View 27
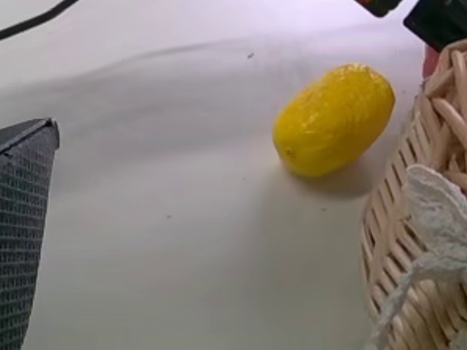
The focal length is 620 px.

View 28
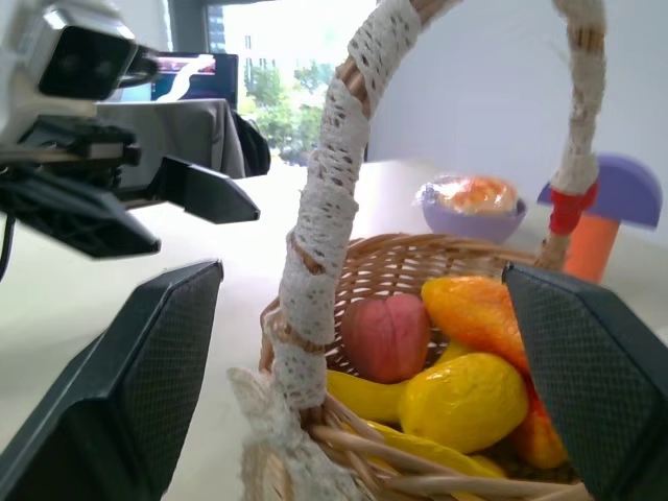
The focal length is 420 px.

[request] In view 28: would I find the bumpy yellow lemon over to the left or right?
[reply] right
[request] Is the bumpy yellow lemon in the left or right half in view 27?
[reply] right
